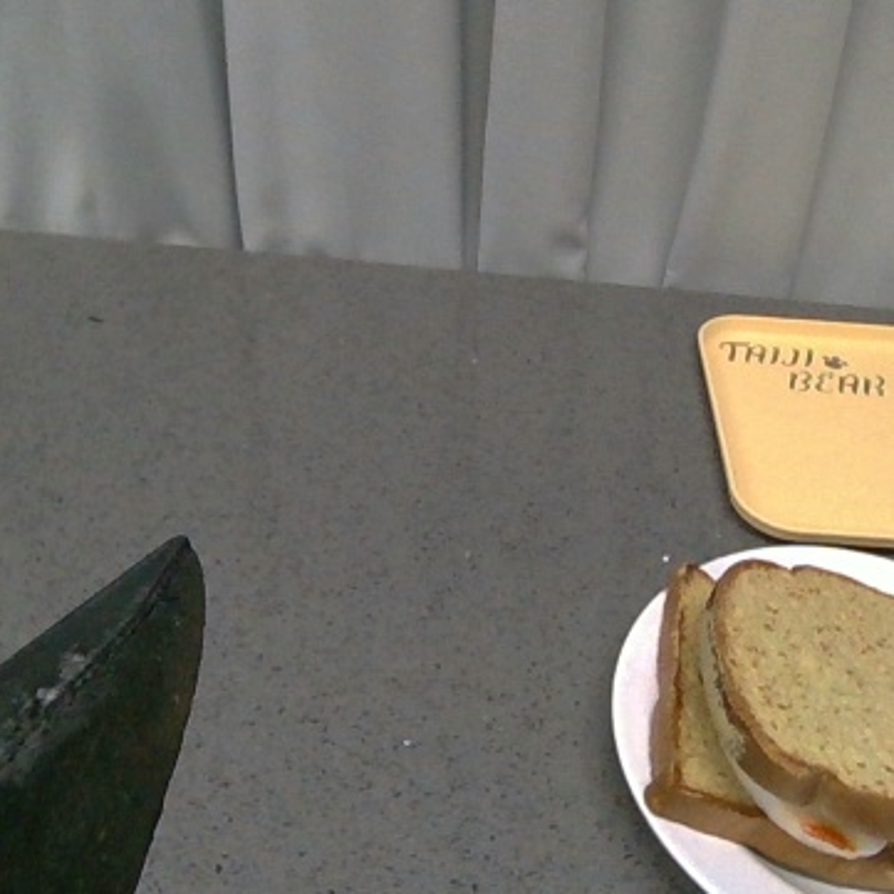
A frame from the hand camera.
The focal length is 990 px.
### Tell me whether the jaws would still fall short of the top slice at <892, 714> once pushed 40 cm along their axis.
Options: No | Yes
No

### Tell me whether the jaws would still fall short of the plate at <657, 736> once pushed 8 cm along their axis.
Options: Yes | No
Yes

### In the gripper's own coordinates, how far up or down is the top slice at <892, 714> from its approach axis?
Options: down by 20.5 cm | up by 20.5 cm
down by 20.5 cm

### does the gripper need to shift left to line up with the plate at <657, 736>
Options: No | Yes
No

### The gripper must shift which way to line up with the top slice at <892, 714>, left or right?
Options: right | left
right

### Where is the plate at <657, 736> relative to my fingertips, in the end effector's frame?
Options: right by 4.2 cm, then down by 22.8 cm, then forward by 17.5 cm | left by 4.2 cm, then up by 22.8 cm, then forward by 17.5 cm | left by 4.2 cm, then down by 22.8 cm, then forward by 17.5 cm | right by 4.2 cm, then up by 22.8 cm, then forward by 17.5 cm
right by 4.2 cm, then down by 22.8 cm, then forward by 17.5 cm

